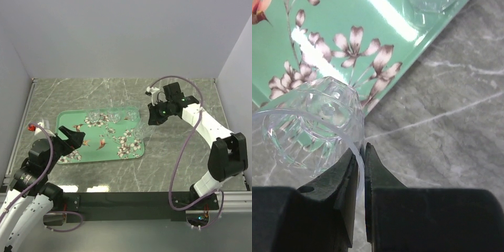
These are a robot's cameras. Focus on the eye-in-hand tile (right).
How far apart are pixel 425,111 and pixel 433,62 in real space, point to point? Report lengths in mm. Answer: They're about 57 mm apart.
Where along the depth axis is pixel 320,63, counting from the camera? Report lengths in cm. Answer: Pixel 320,63 sits about 27.6 cm away.
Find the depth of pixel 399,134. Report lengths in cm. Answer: Looks like 27.6 cm.
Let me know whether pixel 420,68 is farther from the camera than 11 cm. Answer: yes
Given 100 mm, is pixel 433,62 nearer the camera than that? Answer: no
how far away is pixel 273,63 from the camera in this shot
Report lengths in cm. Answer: About 29.3 cm.
